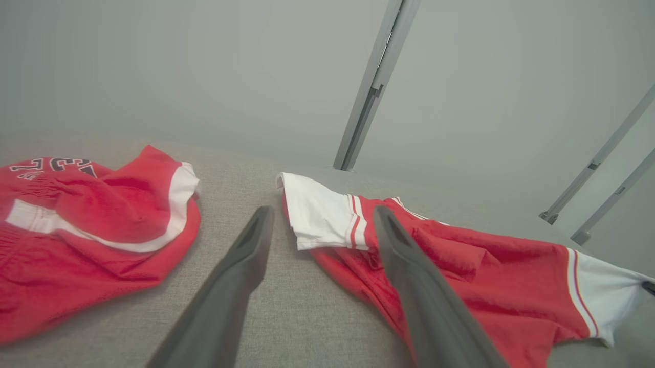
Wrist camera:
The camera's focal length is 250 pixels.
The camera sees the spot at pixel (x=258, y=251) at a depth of 8.2 cm.
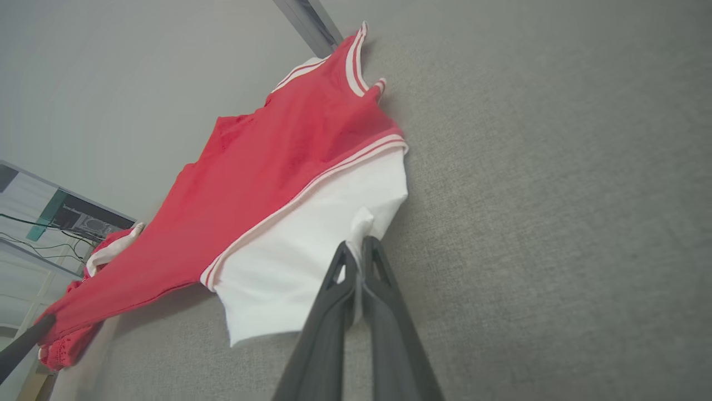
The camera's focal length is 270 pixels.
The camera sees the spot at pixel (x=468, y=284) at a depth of 13.2 cm.
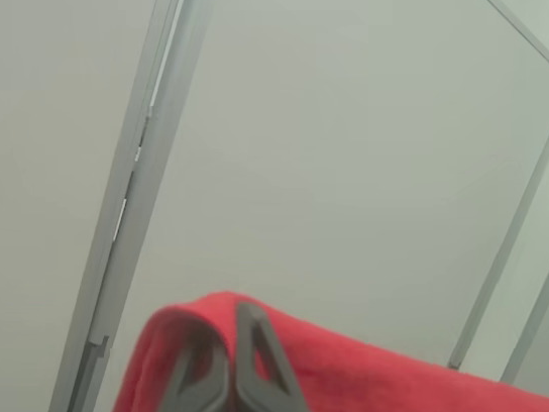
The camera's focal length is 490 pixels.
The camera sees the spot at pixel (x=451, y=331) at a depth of 132.1 cm.
